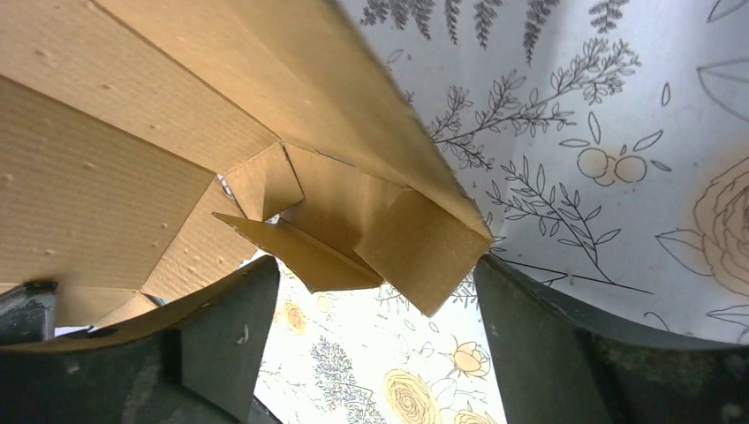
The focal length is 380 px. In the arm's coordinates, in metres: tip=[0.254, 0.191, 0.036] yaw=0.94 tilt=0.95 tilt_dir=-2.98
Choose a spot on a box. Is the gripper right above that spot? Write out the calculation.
Box: pixel (105, 202)
Going straight down, the gripper lands at: (429, 242)
Error right in the picture ≈ -0.123 m
Error up in the picture ≈ 0.016 m
Picture right, in the arm's axes = (cos(yaw), sin(yaw)) = (cos(0.94), sin(0.94)) = (0.590, 0.808)
Picture up, in the arm's axes = (-sin(yaw), cos(yaw)) = (-0.808, 0.590)
Move = error right · picture right + error up · picture up = -0.123 · (0.590, 0.808) + 0.016 · (-0.808, 0.590) = (-0.085, -0.090) m
Goal = tip + move = (0.254, 0.191) + (-0.085, -0.090) = (0.169, 0.101) m
Distance to move = √((-0.085)² + (-0.090)²) = 0.124 m
Lined up (within 0.02 m)? 0.124 ≥ 0.02, so no
